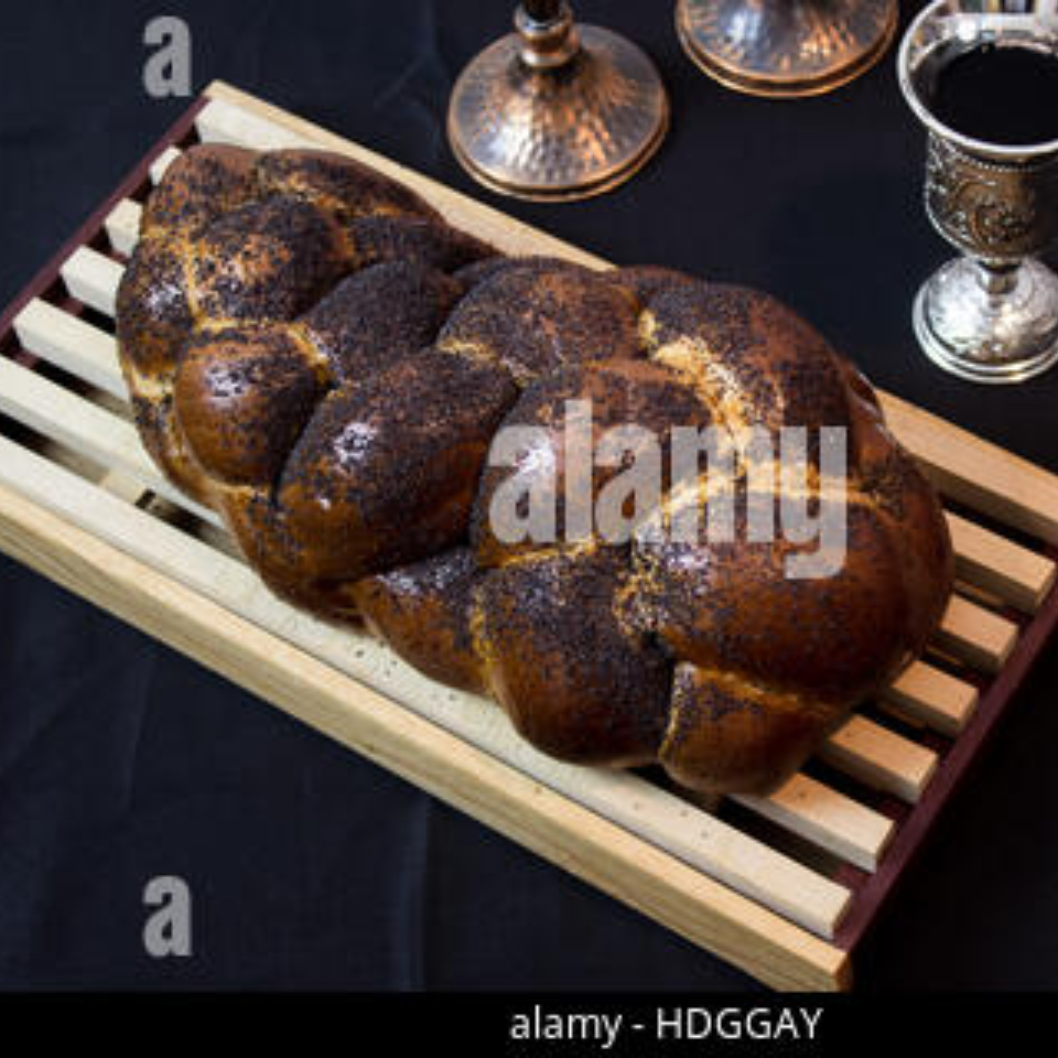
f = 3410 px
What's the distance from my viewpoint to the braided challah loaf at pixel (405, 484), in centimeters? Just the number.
113.4
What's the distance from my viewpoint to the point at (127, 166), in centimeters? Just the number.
141.0
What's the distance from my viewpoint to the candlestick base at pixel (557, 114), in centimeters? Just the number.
137.1
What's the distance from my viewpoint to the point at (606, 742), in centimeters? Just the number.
115.3
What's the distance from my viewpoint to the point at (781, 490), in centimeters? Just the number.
111.9
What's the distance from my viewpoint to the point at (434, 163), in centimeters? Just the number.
139.0
